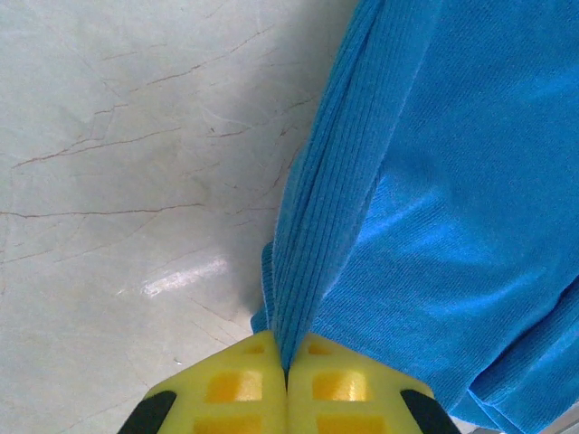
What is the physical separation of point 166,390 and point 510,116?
174 millimetres

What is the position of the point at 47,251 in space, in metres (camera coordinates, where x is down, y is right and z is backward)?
(0.011, -0.076, -0.113)

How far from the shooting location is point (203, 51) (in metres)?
0.109

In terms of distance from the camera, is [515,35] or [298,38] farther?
[515,35]

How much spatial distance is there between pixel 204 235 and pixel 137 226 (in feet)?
0.077

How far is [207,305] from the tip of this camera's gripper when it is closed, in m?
0.056

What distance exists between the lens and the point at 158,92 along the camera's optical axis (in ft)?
0.358

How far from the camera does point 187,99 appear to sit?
113mm

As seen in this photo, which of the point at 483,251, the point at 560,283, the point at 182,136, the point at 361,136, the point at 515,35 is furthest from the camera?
the point at 560,283

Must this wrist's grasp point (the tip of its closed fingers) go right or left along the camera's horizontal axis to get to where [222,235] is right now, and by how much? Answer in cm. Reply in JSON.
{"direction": "left", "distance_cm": 2.4}

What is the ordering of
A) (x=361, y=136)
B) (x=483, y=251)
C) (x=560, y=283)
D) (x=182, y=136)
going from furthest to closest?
(x=560, y=283), (x=483, y=251), (x=182, y=136), (x=361, y=136)

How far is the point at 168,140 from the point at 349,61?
0.199 ft

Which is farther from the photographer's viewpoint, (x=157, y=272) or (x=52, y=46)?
(x=157, y=272)

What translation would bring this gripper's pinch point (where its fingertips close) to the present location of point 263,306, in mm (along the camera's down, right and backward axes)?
(2, -9, -56)

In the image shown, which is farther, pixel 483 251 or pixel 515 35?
pixel 483 251

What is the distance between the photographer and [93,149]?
0.108 meters

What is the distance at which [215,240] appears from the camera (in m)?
0.132

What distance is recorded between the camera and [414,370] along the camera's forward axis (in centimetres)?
19.0

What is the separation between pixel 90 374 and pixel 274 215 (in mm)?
92

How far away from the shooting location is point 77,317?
0.407 ft

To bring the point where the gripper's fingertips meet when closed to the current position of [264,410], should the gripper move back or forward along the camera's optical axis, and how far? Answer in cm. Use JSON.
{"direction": "back", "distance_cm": 3.5}

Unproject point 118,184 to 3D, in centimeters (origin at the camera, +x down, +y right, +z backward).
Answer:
(-1.1, -5.4, -11.4)

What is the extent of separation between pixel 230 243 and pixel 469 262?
118 mm

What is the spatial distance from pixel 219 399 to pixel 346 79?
0.084 metres

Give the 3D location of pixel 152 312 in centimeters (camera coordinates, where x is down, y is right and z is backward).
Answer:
(3.5, -5.0, -13.3)

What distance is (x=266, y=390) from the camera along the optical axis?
0.211ft

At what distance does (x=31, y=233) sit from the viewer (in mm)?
110
